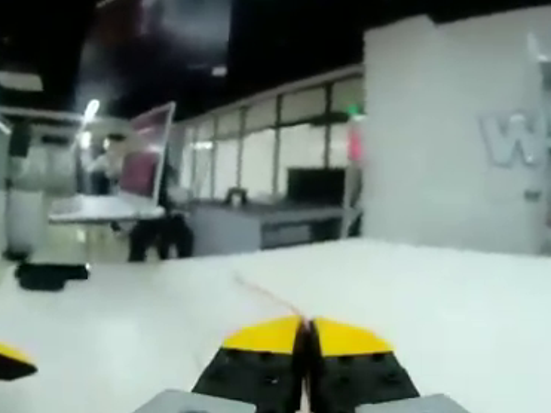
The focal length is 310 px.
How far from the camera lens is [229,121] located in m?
5.149

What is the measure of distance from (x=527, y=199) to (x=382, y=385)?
2444mm

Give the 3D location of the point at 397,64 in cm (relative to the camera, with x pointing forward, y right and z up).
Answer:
(259.8, 114.6, 132.4)

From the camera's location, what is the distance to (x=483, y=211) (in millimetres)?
2029

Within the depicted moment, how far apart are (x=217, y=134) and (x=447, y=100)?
3955mm

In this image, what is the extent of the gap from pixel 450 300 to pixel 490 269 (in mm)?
281

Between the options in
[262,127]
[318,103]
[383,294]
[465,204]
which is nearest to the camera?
[383,294]

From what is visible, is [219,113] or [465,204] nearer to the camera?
[465,204]

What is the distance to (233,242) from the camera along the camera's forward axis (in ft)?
7.956

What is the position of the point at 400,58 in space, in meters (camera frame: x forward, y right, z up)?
(2.570, 1.174, 1.378)

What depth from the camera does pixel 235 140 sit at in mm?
5054

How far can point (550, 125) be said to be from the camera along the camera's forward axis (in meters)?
1.593

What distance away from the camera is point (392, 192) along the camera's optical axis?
2.653 metres

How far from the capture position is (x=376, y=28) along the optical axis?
2.736 m

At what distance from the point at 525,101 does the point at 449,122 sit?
0.688 meters

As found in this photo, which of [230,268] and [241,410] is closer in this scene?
[241,410]

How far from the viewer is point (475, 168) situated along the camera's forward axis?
2.078 metres

